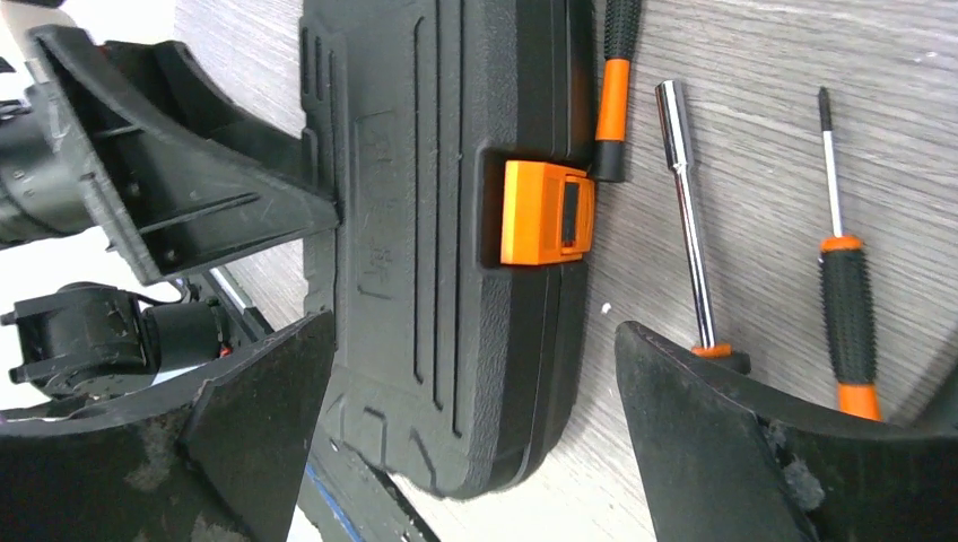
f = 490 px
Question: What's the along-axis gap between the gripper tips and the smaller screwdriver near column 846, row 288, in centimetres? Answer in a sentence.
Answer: Measured along the approach axis, the fingertips are short of the smaller screwdriver near column 846, row 288 by 1.0 centimetres.

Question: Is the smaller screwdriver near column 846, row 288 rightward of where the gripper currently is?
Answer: yep

